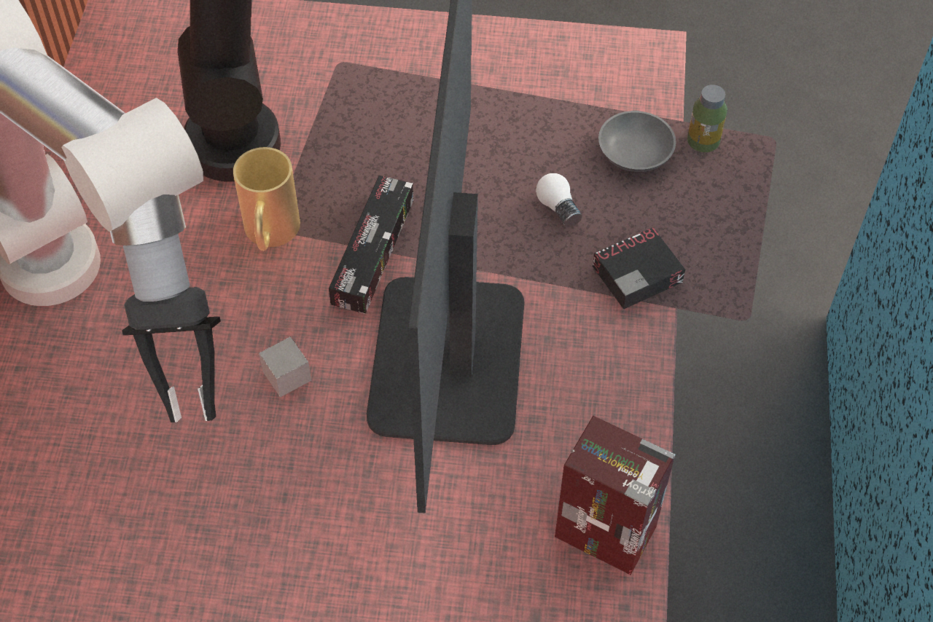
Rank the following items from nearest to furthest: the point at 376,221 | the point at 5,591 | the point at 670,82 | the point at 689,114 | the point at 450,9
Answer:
1. the point at 450,9
2. the point at 5,591
3. the point at 376,221
4. the point at 670,82
5. the point at 689,114

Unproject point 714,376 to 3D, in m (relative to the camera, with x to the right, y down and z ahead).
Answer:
(0.426, 0.113, 2.466)

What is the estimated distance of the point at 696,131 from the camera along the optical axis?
6.053 ft

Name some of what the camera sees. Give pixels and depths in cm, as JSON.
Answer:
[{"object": "bowl", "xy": [637, 140], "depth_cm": 187.5}, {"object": "bulb", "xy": [558, 198], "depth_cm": 178.2}]

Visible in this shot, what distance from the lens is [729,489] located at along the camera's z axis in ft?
7.692

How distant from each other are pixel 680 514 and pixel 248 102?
1.024 m

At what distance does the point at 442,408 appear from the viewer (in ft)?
5.377

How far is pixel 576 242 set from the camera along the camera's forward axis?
5.860ft

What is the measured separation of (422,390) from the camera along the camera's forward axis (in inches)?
49.31

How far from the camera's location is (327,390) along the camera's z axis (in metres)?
1.664

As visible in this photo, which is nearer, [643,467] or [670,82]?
[643,467]

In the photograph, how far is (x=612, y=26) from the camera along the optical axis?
1998 millimetres

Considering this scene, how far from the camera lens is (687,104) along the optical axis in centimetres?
281.9

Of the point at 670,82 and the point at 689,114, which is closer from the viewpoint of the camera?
the point at 670,82

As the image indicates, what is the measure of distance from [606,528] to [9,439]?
2.238 feet

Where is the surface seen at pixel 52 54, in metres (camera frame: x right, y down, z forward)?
(-0.549, -0.340, 1.906)

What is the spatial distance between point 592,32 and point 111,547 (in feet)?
3.144

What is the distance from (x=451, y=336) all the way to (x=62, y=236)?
1.586 feet
